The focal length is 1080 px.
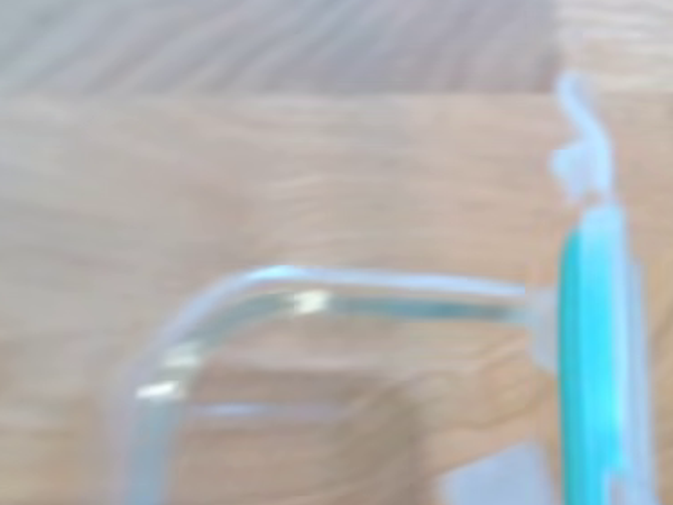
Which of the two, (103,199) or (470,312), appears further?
(470,312)

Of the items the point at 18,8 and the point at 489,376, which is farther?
the point at 489,376

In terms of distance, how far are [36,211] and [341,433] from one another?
0.323ft

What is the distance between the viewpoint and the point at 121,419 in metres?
0.247

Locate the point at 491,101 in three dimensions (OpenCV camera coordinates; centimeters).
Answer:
(4.7, -4.6, 32.8)

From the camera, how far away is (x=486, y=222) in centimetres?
32.2

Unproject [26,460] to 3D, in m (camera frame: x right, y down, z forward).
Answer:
(-0.067, 0.045, 0.234)

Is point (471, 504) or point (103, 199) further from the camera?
point (471, 504)

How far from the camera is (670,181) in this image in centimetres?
37.5

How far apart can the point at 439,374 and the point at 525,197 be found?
65mm

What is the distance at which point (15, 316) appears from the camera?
235 millimetres

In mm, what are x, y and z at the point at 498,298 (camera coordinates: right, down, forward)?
(48, 14, 322)

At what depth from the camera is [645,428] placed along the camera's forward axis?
35.4cm

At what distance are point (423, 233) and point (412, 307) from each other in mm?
22

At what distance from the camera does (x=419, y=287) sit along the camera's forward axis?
0.304 metres

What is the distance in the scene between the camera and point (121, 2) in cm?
25.6

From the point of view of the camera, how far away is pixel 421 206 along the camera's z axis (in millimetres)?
307

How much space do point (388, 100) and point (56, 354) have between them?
0.119 m

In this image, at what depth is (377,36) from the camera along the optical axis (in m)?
0.303

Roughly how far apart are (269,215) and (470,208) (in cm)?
7.0
